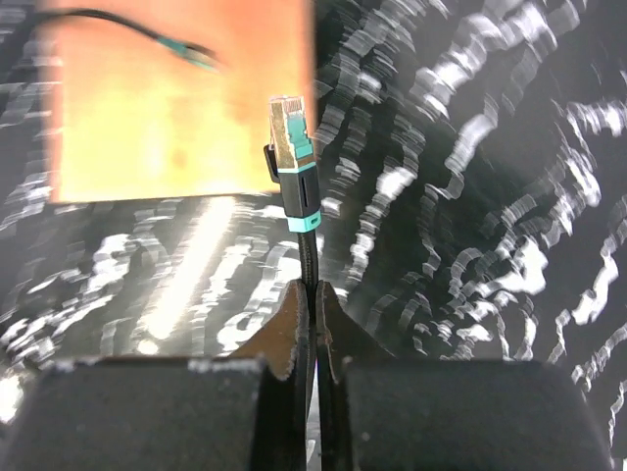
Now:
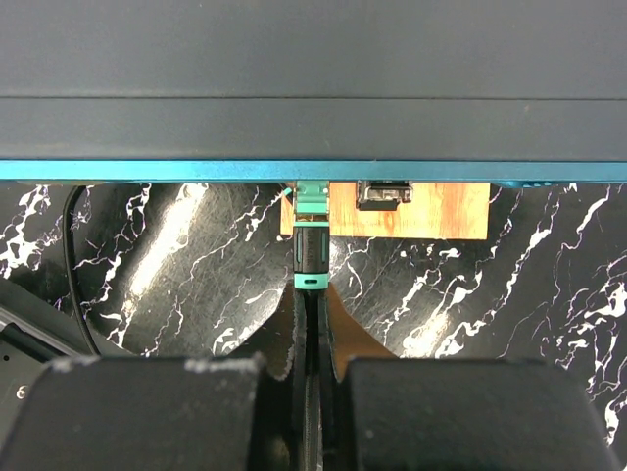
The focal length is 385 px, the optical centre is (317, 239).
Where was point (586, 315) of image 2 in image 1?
[484, 292]
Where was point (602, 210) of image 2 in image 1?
[489, 140]
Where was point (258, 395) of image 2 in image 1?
on the gripper
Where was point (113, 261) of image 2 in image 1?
out of view
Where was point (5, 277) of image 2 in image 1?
out of view
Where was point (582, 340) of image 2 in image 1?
[483, 330]
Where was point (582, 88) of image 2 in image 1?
out of view
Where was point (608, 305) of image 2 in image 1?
[518, 277]
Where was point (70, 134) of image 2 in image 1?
out of view
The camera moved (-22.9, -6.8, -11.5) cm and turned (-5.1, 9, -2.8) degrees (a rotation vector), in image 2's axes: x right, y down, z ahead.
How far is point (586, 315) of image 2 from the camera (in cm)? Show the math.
Match in image 1: (484, 292)
Lens distortion: small
Corrected for the turn = (484, 292) rotated by (5.1, -9, 2.8) degrees = (413, 262)
Shift in x = 413 - 586 = -173 px
Pixels from centre = 413 - 317 = 96 px
Depth = (focal length * move right - pixels from centre * move ahead) / shift = (385 * (-22.9) - 96 * (-11.5)) / (-173) = (-8816.5 - (-1104)) / (-173) = -7712.5 / (-173) = 44.6 cm
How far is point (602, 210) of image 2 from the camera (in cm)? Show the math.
Match in image 1: (489, 140)
Lens distortion: small
Corrected for the turn = (489, 140) rotated by (5.1, -9, 2.8) degrees = (429, 116)
Shift in x = 429 - 602 = -173 px
Pixels from centre = 429 - 317 = 112 px
Depth = (focal length * move right - pixels from centre * move ahead) / shift = (385 * (-22.9) - 112 * (-11.5)) / (-173) = (-8816.5 - (-1288)) / (-173) = -7528.5 / (-173) = 43.5 cm
